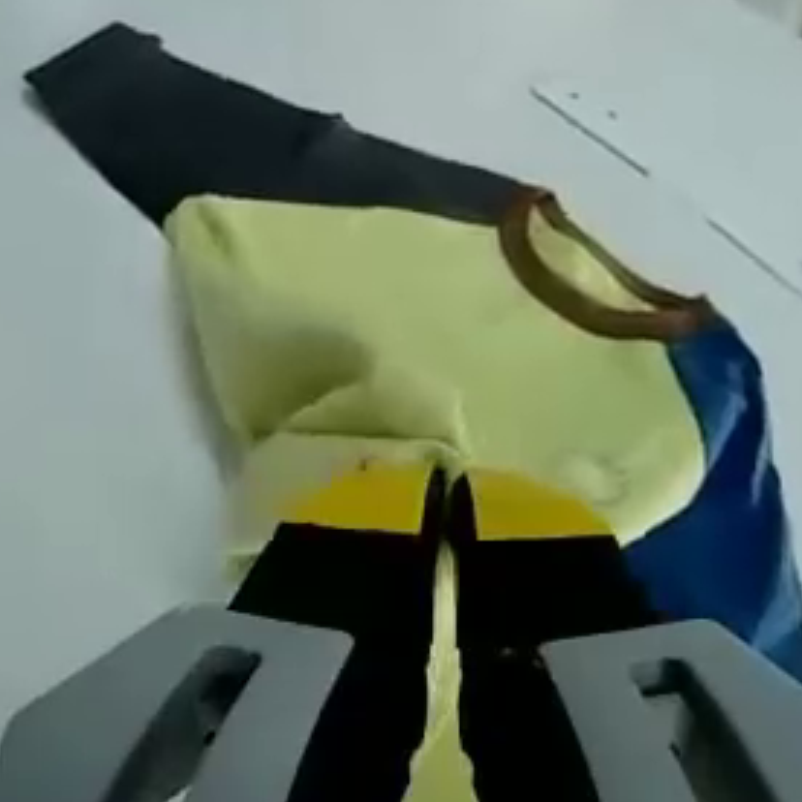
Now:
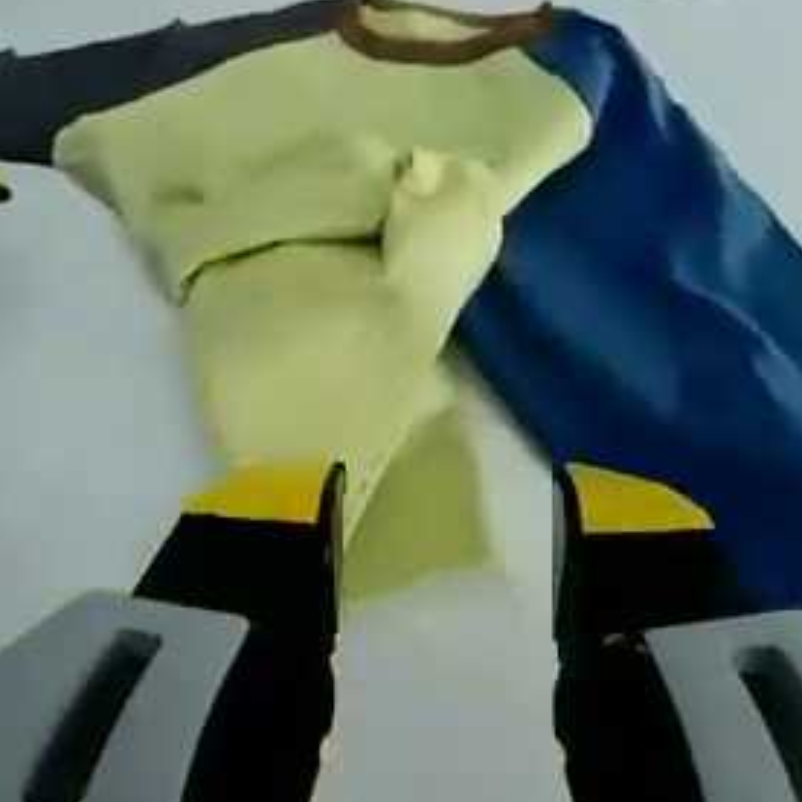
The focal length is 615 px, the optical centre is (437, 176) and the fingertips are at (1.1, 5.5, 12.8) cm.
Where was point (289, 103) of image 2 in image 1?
[427, 295]
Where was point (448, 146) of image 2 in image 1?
[567, 435]
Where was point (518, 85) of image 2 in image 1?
[650, 387]
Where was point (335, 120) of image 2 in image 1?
[465, 343]
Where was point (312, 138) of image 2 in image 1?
[437, 353]
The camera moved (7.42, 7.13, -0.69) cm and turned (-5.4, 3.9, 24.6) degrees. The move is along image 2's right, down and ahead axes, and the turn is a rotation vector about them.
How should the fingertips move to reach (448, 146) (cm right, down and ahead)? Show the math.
In image 1: (567, 435)
Lens distortion: too large to triangulate
Depth ≈ 24.7 cm
Right of the camera = (x - centre x) * depth / focal length = (448 - 437) * 24.7 / 615 = 0.4 cm
Down from the camera = (y - centre y) * depth / focal length = (146 - 176) * 24.7 / 615 = -1.2 cm
From the fingertips = (right, down, depth) - fingertips = (0.4, -1.2, 24.7) - (1.1, 5.5, 12.8) = (-0.7, -6.7, 11.9) cm
Would closing now pinch that exact spot? no
